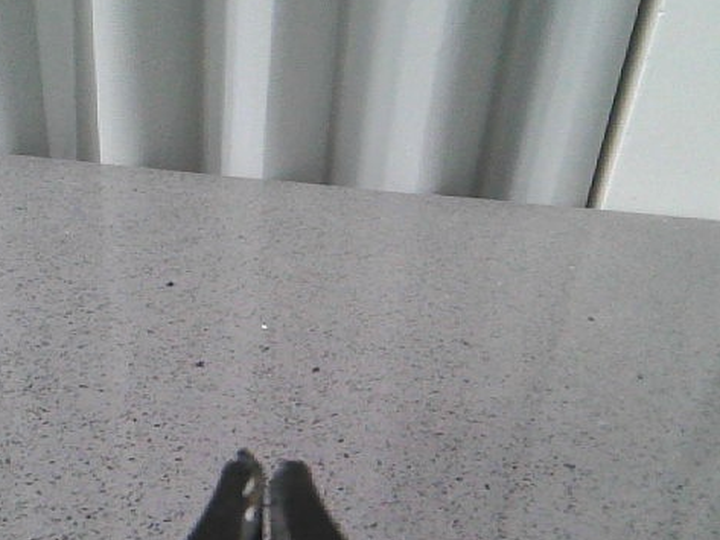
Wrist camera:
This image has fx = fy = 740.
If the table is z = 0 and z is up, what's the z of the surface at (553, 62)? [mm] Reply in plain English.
The surface at (553, 62) is 109 millimetres above the table.
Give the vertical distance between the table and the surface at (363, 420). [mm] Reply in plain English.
The surface at (363, 420) is 0 millimetres above the table.
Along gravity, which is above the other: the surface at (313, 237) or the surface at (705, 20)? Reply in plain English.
Of the surface at (313, 237) and the surface at (705, 20), the surface at (705, 20) is higher.
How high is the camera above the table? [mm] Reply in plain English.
The camera is 209 millimetres above the table.
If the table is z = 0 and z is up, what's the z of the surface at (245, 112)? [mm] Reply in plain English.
The surface at (245, 112) is 54 millimetres above the table.
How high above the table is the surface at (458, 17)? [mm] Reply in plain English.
Relative to the table, the height of the surface at (458, 17) is 138 millimetres.
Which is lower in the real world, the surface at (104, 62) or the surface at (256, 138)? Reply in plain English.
Of the surface at (104, 62) and the surface at (256, 138), the surface at (256, 138) is lower.
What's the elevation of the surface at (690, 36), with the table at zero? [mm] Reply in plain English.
Relative to the table, the height of the surface at (690, 36) is 138 millimetres.
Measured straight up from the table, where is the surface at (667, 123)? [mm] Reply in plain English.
Relative to the table, the height of the surface at (667, 123) is 75 millimetres.
